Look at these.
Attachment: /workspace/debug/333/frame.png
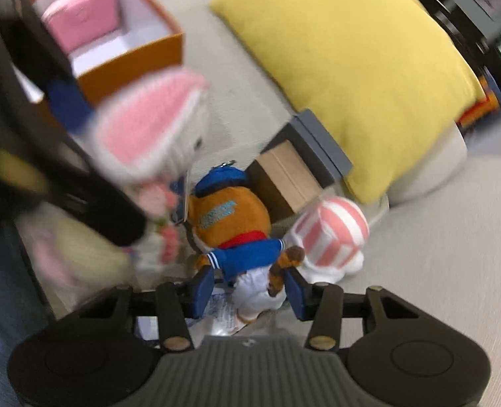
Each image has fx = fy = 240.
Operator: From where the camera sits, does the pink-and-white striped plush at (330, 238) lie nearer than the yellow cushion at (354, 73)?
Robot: yep
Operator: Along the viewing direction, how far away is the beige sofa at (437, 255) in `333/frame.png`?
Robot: 184 mm
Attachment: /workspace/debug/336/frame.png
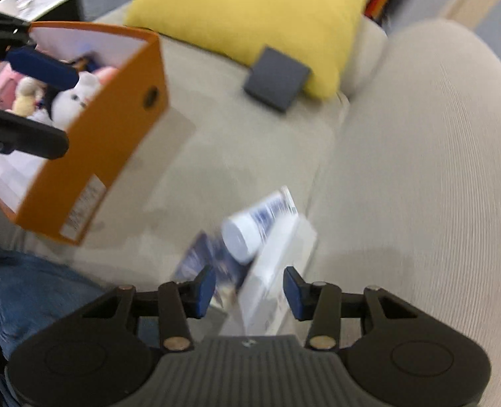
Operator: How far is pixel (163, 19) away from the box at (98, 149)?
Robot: 302 mm
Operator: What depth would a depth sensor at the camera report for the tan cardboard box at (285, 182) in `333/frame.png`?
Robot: 216 mm
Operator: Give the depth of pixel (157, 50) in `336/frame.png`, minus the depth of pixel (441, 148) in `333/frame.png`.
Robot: -125 mm
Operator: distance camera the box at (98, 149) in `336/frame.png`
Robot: 186 mm
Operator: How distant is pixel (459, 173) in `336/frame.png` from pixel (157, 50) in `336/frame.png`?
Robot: 282 mm
